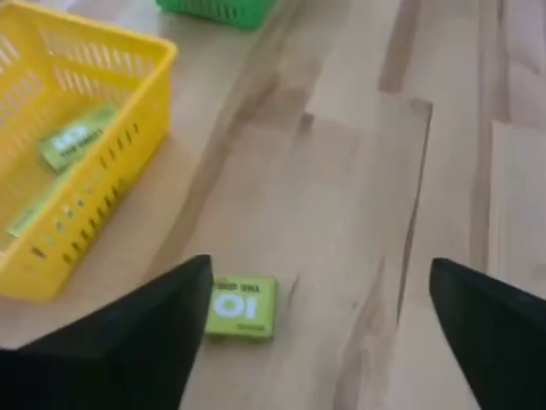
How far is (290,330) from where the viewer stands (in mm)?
180

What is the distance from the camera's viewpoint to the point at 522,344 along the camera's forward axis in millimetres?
68

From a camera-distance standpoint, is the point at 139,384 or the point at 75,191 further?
the point at 75,191

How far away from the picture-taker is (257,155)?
0.240m

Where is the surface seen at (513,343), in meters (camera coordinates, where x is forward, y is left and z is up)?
(0.070, -0.048, -0.027)

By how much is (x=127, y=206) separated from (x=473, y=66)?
0.285 meters

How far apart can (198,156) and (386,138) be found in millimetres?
127

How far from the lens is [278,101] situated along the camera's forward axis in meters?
0.267

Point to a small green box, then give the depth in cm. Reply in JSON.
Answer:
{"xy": [242, 308], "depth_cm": 17.2}

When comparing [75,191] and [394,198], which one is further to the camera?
[394,198]

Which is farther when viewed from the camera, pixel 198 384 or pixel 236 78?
pixel 236 78

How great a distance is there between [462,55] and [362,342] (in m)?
0.257

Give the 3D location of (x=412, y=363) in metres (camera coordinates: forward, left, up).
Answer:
(0.172, -0.067, -0.076)

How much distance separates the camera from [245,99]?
0.267 metres

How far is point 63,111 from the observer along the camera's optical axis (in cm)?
25.4

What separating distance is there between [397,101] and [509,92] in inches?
3.65

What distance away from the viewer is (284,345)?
17.6 centimetres

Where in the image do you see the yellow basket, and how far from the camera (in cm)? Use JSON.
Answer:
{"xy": [138, 68], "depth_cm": 22.3}

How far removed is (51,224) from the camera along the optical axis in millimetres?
159
